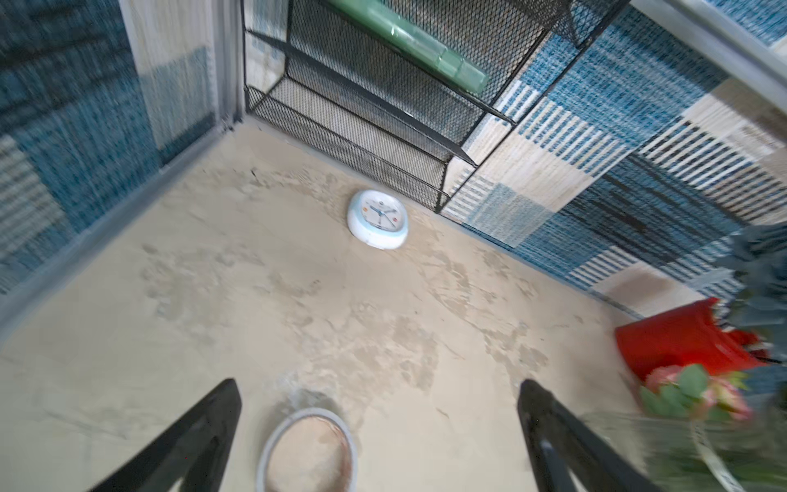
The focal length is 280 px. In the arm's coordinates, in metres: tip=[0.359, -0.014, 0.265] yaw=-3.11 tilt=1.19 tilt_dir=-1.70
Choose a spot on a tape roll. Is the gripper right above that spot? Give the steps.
Tape roll: pixel (306, 452)
Going straight down, the gripper lands at: (292, 449)
Gap right in the picture ≈ 0.013 m
Gap up in the picture ≈ -0.001 m
Picture right, in the arm's axes = (cos(yaw), sin(yaw)) = (cos(-3.11), sin(-3.11)) = (-1.000, -0.032)
Picture up, in the arm's axes = (-sin(yaw), cos(yaw)) = (0.032, -1.000)
Move = gap right × picture right + gap up × picture up = 0.013 × (-1.000, -0.032) + (-0.001) × (0.032, -1.000) = (-0.013, 0.001) m
New position = tip + move = (0.359, -0.014) + (-0.013, 0.001) = (0.346, -0.013) m
Distance to move = √((-0.013)² + 0.001²) = 0.013 m
Lined up (within 0.02 m)? 0.013 < 0.02, so yes
